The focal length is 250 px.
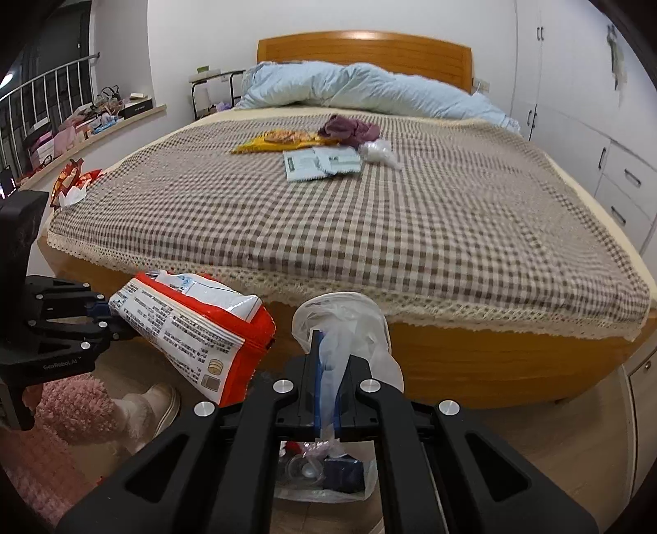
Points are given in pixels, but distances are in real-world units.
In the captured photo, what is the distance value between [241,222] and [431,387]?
36.5 cm

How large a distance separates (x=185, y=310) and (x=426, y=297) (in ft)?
0.643

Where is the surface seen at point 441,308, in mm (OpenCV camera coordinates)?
(108, 34, 219)

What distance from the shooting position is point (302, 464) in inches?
13.10

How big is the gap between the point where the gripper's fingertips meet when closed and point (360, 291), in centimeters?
10.7

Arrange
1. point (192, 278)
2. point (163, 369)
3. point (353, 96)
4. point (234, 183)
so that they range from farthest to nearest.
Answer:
point (353, 96) > point (163, 369) > point (234, 183) > point (192, 278)

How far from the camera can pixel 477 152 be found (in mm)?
492

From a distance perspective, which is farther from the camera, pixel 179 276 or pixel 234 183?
pixel 234 183

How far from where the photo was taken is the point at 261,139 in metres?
0.432

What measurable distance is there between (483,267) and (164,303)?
0.270m

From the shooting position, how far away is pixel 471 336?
236mm

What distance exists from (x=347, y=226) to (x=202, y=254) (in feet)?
0.522

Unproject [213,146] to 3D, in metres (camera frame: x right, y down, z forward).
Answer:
(-0.290, -0.321, 0.544)

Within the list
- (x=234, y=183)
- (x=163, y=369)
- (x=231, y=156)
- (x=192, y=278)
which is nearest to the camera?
(x=192, y=278)

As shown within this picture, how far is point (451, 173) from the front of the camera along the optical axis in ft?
1.275

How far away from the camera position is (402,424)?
0.200 feet

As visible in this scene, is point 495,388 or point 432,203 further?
point 495,388

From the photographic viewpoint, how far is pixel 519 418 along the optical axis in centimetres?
44.2

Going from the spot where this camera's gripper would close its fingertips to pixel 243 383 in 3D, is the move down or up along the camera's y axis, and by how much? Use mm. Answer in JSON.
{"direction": "down", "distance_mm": 33}

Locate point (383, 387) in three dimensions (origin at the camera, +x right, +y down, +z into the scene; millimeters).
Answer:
(19, 40, 79)

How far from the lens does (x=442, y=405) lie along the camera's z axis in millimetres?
67

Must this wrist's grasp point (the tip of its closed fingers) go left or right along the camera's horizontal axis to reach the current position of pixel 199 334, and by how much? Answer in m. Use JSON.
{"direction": "left", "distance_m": 0.074}

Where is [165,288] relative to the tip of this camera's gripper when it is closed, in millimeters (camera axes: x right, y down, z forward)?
(-111, -25, 18)

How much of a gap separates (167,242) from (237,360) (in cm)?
21.2

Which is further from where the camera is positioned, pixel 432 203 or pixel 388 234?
pixel 432 203

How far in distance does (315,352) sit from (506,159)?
680mm

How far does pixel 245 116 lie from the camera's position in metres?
0.992
